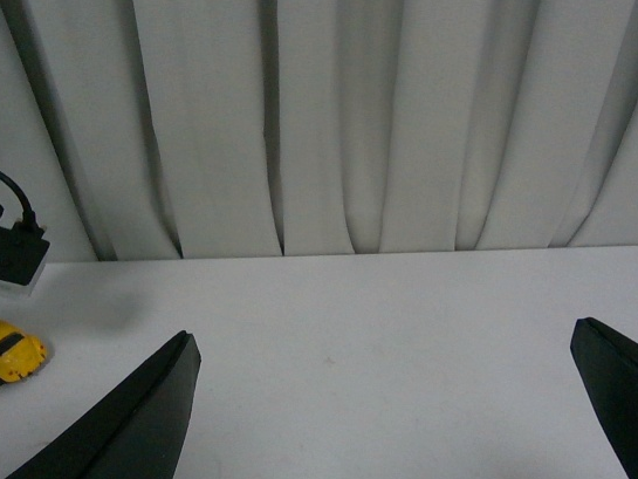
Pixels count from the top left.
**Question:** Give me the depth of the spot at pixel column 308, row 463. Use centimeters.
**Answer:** 36.2 cm.

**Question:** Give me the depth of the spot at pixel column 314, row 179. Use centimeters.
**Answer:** 51.9 cm.

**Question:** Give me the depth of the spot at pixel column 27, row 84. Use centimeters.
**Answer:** 46.4 cm.

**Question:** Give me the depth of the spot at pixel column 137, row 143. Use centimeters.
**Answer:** 49.4 cm.

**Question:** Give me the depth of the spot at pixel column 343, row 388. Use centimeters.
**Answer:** 42.3 cm.

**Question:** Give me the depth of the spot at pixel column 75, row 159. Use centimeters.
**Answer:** 51.7 cm.

